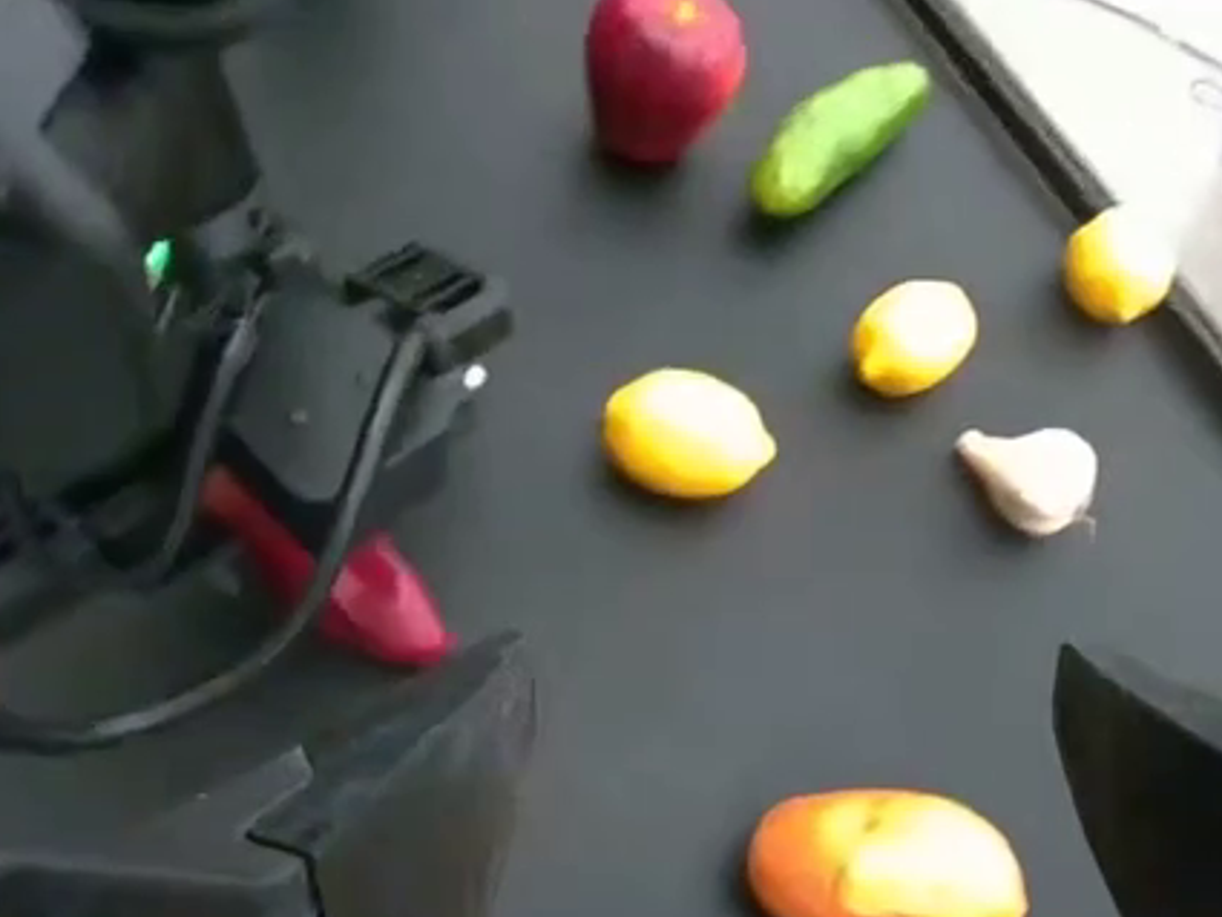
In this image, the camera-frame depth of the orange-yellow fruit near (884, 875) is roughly 292 mm.
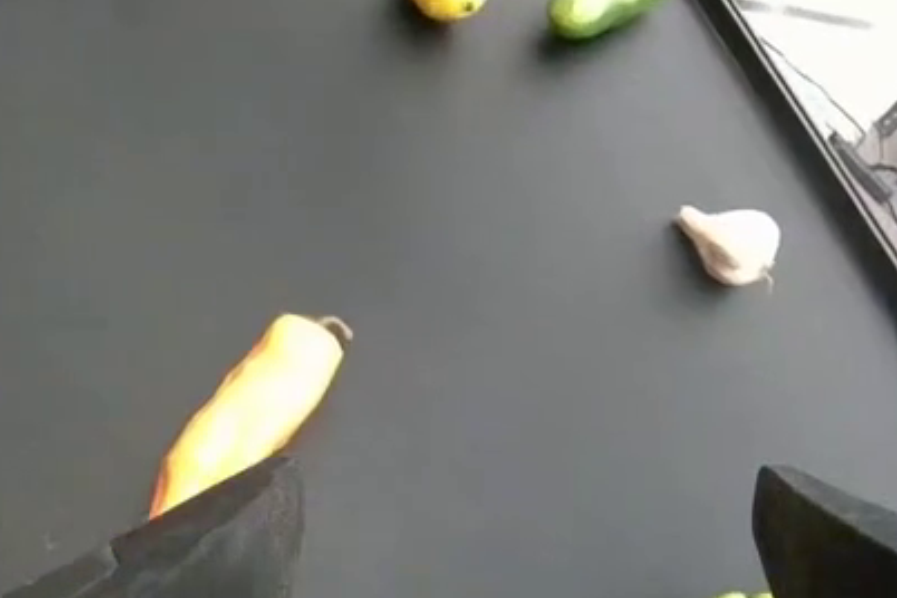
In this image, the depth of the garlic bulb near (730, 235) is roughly 447 mm.
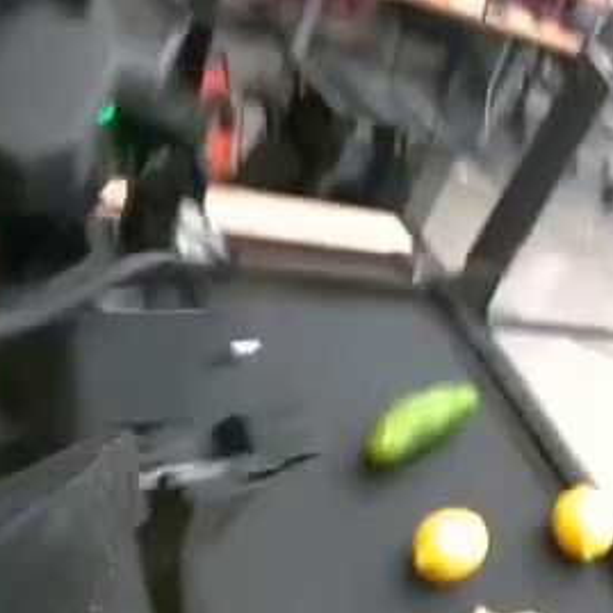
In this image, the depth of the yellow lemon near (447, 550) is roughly 564 mm.
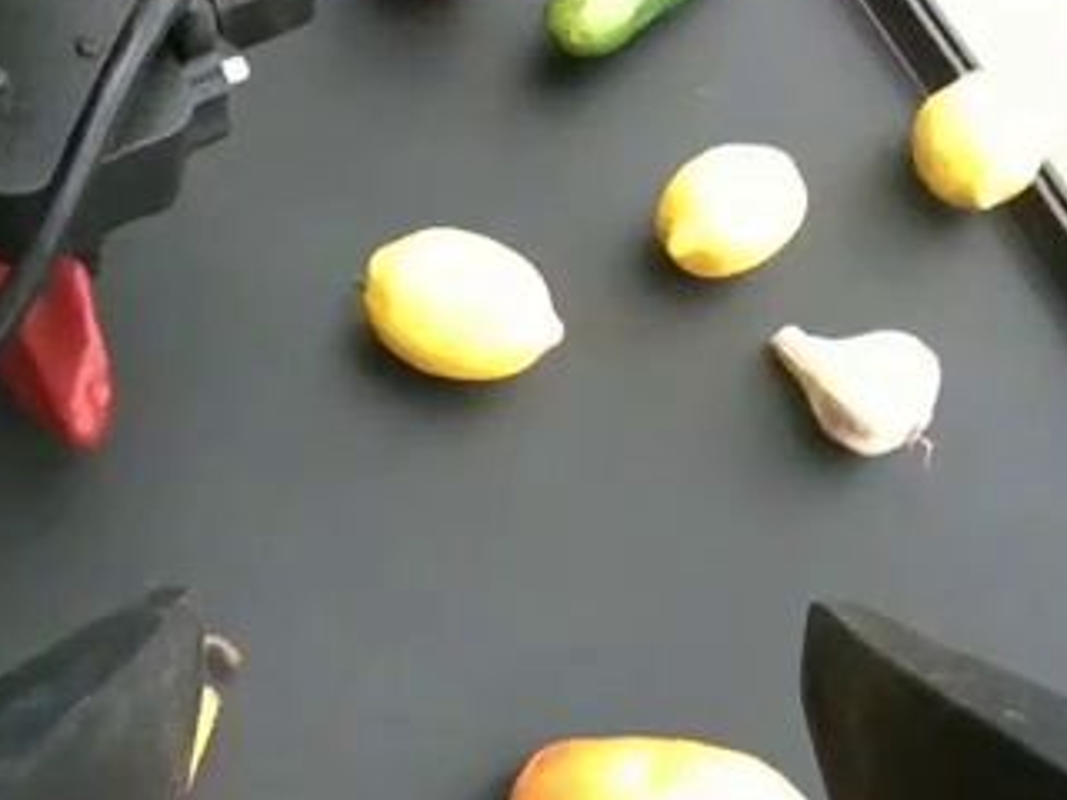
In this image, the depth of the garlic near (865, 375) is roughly 411 mm.
